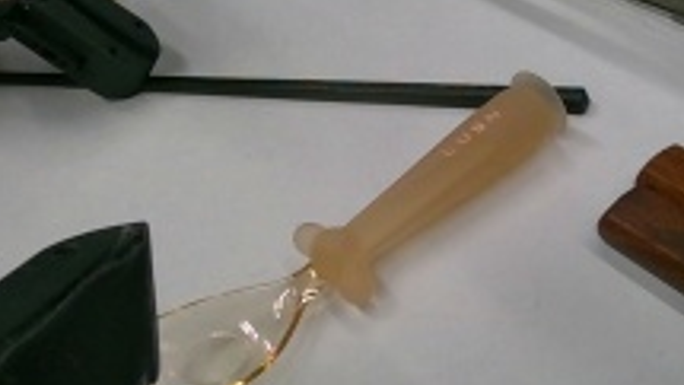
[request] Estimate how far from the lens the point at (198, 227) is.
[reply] about 20.1 cm
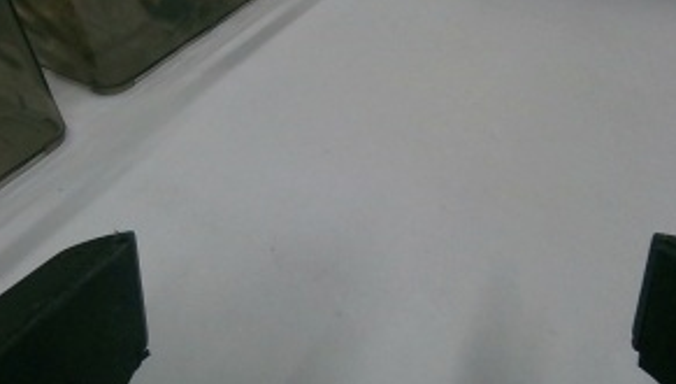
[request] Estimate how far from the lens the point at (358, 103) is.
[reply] about 22.3 cm
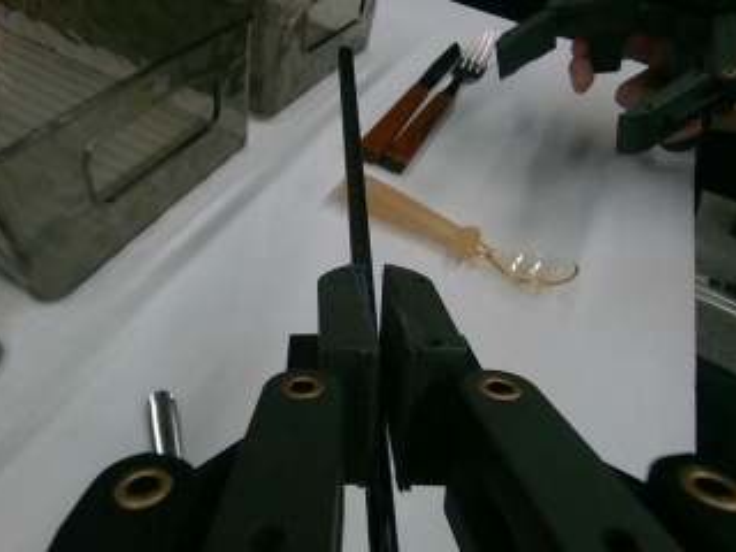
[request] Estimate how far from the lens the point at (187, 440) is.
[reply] about 17.9 cm
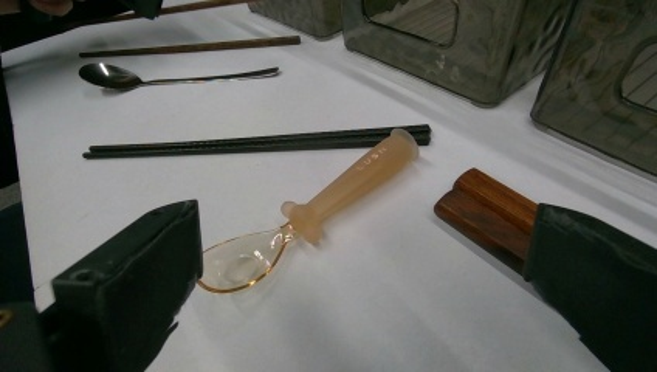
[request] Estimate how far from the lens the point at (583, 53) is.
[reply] about 15.8 cm
